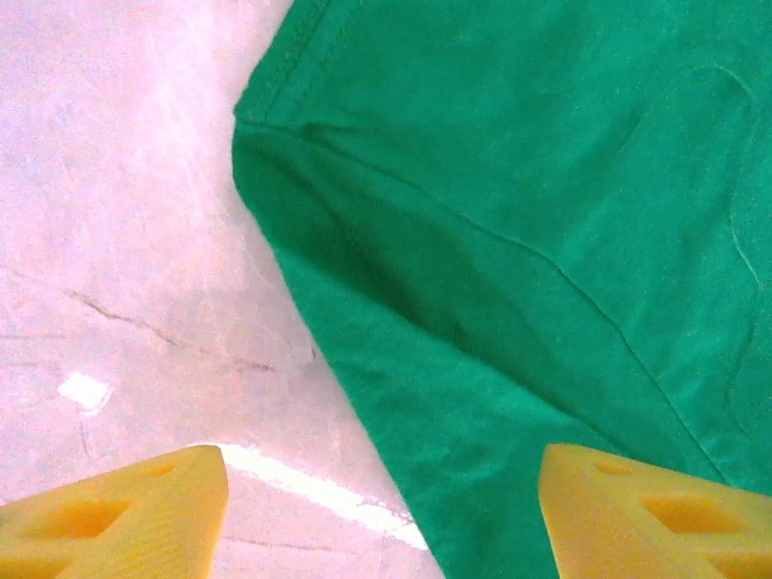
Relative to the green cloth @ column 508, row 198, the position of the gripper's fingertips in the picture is lower.
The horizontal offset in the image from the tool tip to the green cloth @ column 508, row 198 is 1.3 in right.
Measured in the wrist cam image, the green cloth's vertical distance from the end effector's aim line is 1.6 in up.
